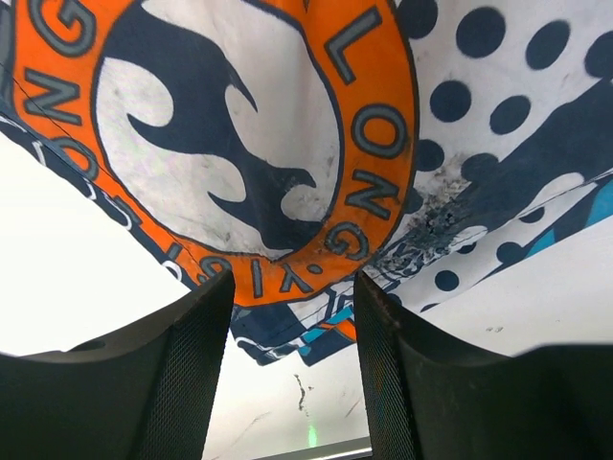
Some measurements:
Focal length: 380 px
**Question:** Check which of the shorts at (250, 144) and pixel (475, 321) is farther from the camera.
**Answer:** pixel (475, 321)

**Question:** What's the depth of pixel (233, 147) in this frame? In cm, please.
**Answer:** about 13.4 centimeters

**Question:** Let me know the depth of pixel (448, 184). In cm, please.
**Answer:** about 13.4 centimeters

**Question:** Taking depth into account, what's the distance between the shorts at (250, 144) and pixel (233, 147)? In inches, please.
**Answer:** about 0.3 inches

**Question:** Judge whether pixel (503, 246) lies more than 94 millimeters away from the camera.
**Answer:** yes

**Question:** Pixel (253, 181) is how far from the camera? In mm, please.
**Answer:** about 141 millimeters

